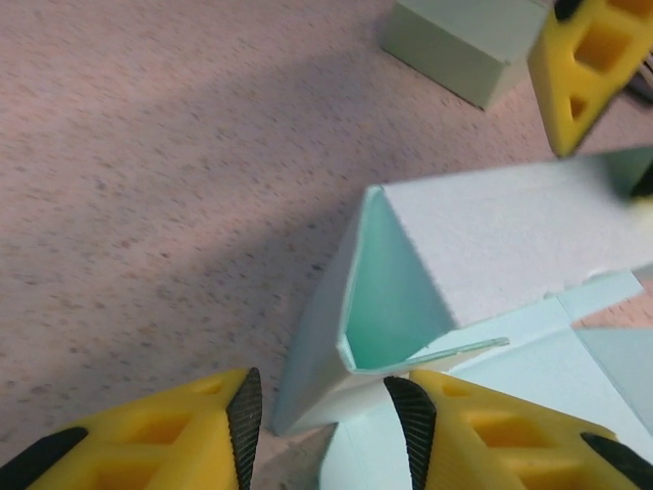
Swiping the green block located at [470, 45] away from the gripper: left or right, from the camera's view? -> Right
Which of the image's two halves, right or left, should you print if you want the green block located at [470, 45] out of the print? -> Left
